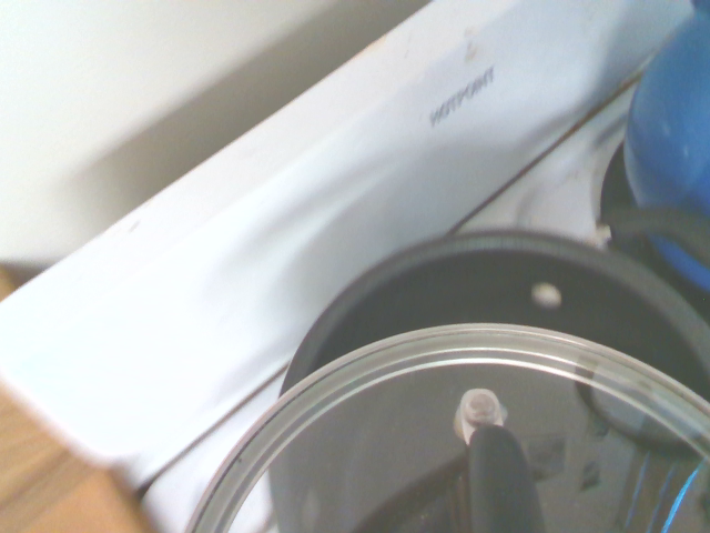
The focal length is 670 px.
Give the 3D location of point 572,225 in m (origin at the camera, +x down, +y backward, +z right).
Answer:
(-0.020, -0.391, 0.125)

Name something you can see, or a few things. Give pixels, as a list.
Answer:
- lid (366, 445)

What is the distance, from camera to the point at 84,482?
33.5 centimetres

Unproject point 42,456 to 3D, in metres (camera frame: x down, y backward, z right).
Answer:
(0.099, -0.343, -0.158)

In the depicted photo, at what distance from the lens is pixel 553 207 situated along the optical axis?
398mm

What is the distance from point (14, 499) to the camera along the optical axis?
0.33 m

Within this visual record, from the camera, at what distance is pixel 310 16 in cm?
46.8

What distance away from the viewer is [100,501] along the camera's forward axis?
331 mm

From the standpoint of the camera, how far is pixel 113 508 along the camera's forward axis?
33.0 centimetres

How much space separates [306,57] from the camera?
0.48 metres

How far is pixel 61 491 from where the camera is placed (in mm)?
334
